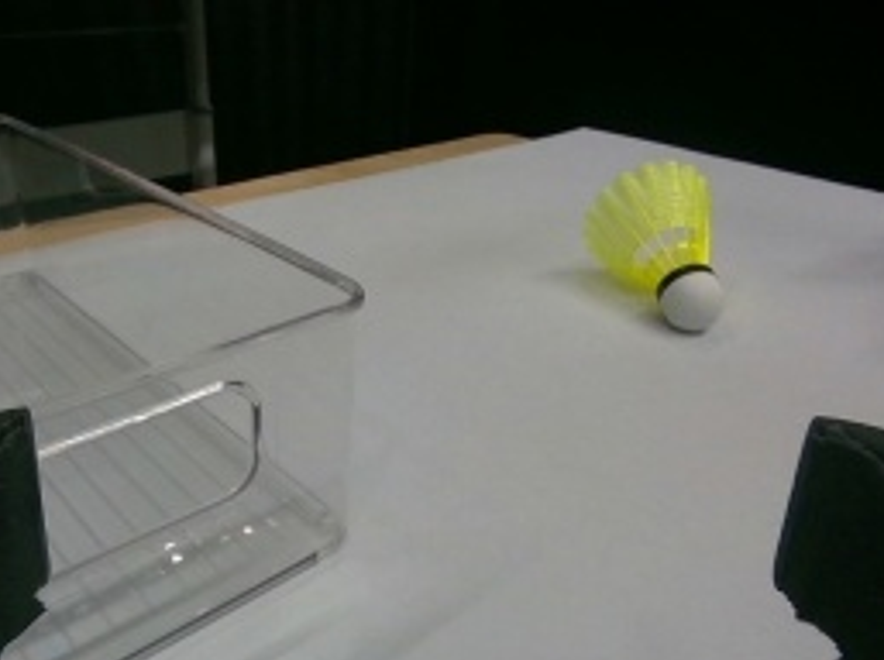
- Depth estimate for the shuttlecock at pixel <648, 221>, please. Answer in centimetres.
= 35.3
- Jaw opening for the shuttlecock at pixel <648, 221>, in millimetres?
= 52
